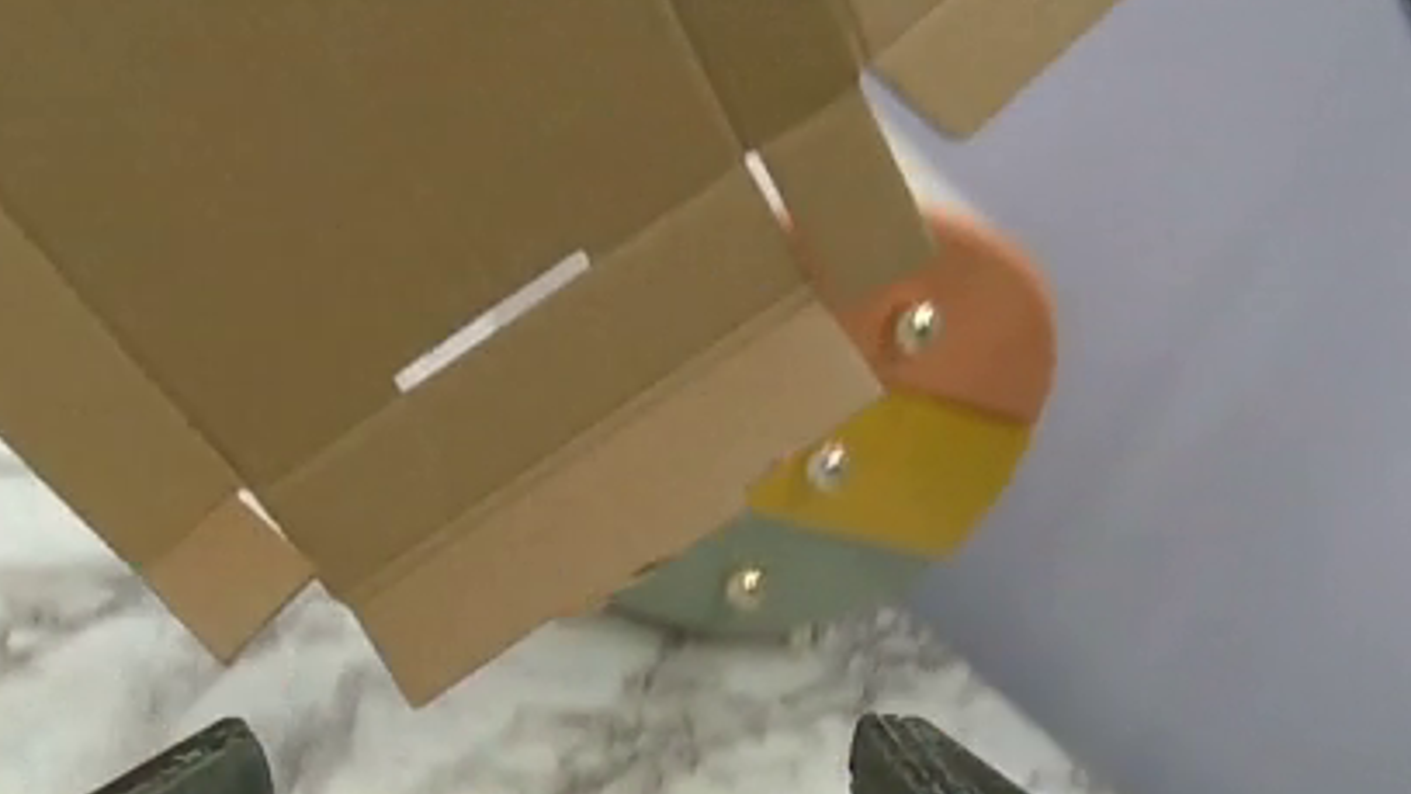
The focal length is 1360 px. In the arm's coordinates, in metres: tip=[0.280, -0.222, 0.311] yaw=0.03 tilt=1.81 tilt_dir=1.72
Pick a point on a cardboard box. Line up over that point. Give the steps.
Cardboard box: pixel (185, 67)
Going straight down, the gripper lands: below the picture
Offset right in the picture ≈ -0.079 m
Offset up in the picture ≈ 0.137 m
Picture right, in the arm's axes = (cos(yaw), sin(yaw)) = (cos(0.03), sin(0.03)) = (1.000, 0.030)
Picture up, in the arm's axes = (-sin(yaw), cos(yaw)) = (-0.030, 1.000)
Move = offset right * picture right + offset up * picture up = -0.079 * (1.000, 0.030) + 0.137 * (-0.030, 1.000) = (-0.083, 0.135) m
Goal = tip + move = (0.280, -0.222) + (-0.083, 0.135) = (0.197, -0.087) m
Distance to move = sqrt((-0.083)^2 + 0.135^2) = 0.158 m
Lined up to begin with (within 0.02 m)? 0.158 >= 0.02, so no
